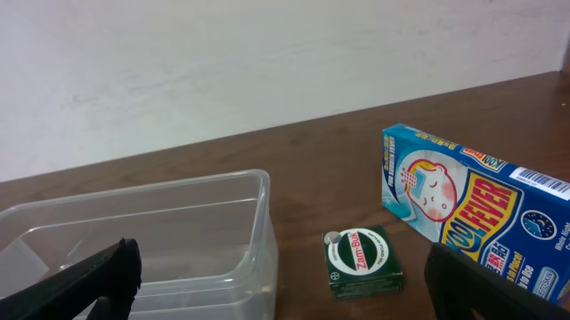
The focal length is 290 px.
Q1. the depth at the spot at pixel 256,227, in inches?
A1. Roughly 9.3 inches.

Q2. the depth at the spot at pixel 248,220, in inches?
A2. Roughly 12.7 inches.

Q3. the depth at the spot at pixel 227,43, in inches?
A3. Roughly 20.3 inches.

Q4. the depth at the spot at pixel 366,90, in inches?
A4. Roughly 22.3 inches.

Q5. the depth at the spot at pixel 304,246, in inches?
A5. Roughly 12.8 inches.

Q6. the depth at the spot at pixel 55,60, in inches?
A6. Roughly 20.8 inches.

